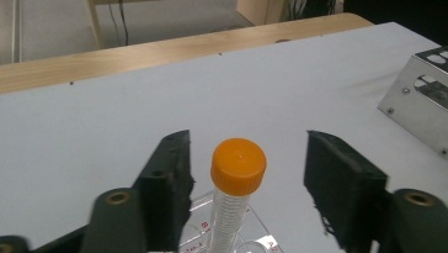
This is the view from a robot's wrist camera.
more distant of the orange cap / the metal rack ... metal rack
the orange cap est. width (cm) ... 2
